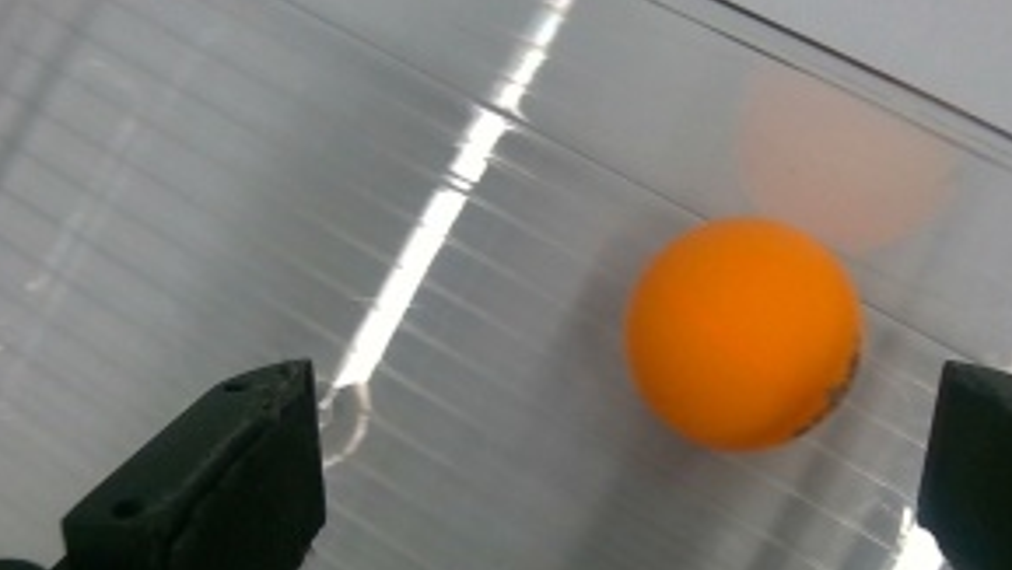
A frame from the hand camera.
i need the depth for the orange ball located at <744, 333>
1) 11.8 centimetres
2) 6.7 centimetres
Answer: 1
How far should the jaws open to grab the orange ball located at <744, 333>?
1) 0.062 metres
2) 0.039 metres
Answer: 2
